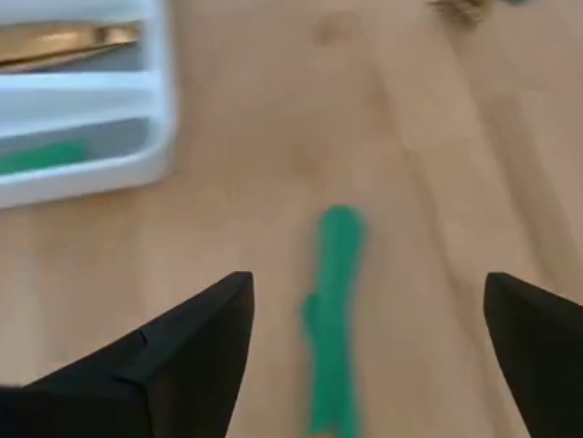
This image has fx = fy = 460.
[request] what depth is the spot at pixel (239, 95) at
Report lengths in inches.
[reply] 9.8
[request] The spot at pixel (352, 274) is how far from the camera (inches)?
[reply] 8.6
[request] Estimate, in the real 3D scene, the distance from the spot at pixel (136, 30) to the spot at pixel (322, 92). Report lengths in inches.
[reply] 4.2
[request] What's the range from the camera to the spot at pixel (446, 205) (inches)?
[reply] 9.1
[request] depth of the spot at pixel (6, 173)
Report lengths in inches.
[reply] 9.1
[request] In the actual world, the spot at pixel (352, 274) is how far from the spot at pixel (37, 324) (inches)?
[reply] 5.6
